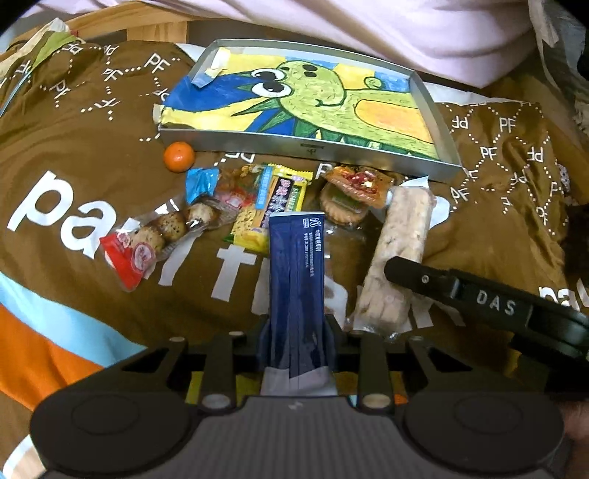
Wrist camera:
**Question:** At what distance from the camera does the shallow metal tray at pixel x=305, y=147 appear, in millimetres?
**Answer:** About 266 mm.

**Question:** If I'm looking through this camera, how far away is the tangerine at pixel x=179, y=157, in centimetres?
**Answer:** About 24.7 cm.

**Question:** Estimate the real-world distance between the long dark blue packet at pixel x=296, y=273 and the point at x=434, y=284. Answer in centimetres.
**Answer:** About 8.1 cm.

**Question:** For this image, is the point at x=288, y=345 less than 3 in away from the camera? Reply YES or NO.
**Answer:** NO.

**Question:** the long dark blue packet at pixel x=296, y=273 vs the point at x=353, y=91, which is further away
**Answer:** The point at x=353, y=91.

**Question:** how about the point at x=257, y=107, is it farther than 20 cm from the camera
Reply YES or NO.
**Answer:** YES.

